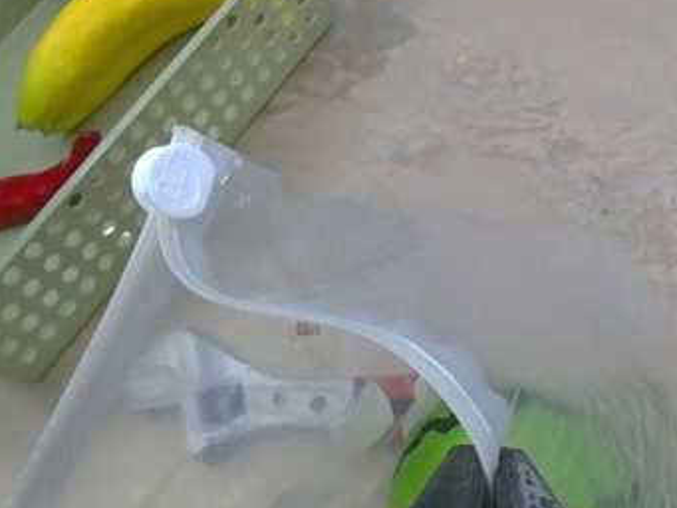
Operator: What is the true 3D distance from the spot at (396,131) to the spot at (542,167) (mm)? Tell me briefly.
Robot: The distance separating the spot at (396,131) and the spot at (542,167) is roughly 87 mm.
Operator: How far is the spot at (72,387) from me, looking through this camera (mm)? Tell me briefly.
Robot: The range from the camera to the spot at (72,387) is 472 mm.
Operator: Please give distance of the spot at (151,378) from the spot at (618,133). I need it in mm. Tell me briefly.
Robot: distance from the spot at (151,378) to the spot at (618,133) is roughly 273 mm
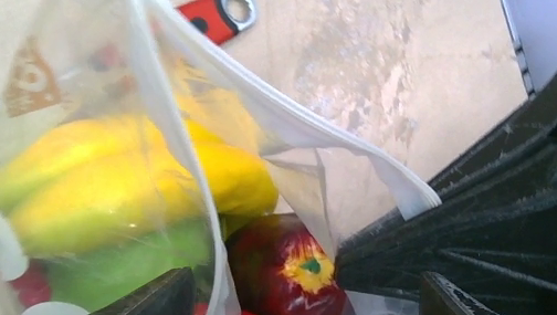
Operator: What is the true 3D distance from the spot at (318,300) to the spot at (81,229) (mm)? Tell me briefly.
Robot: The distance separating the spot at (318,300) and the spot at (81,229) is roughly 101 mm.
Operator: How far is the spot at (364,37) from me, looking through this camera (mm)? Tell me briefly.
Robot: The range from the camera to the spot at (364,37) is 446 mm.
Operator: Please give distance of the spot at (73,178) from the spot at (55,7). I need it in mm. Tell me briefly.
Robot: distance from the spot at (73,178) to the spot at (55,7) is roughly 161 mm
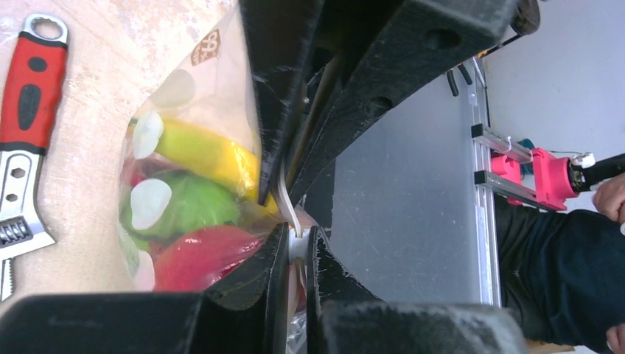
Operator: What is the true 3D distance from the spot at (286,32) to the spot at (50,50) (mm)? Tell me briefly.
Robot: The distance separating the spot at (286,32) and the spot at (50,50) is roughly 320 mm.
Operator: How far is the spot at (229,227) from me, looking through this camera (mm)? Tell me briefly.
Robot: The range from the camera to the spot at (229,227) is 162 mm.
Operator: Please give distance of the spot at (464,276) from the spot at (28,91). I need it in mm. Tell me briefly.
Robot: distance from the spot at (464,276) to the spot at (28,91) is roughly 695 mm
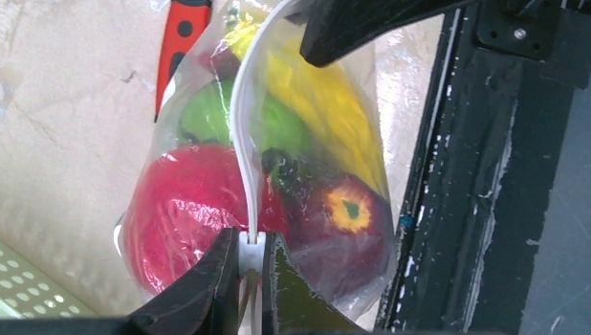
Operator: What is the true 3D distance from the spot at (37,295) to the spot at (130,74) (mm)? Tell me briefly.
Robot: The distance separating the spot at (37,295) and the spot at (130,74) is roughly 187 mm.
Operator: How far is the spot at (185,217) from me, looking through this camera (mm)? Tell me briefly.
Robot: The range from the camera to the spot at (185,217) is 159 mm.
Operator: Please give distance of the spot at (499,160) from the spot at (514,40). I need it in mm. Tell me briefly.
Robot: distance from the spot at (499,160) to the spot at (514,40) is roughly 106 mm
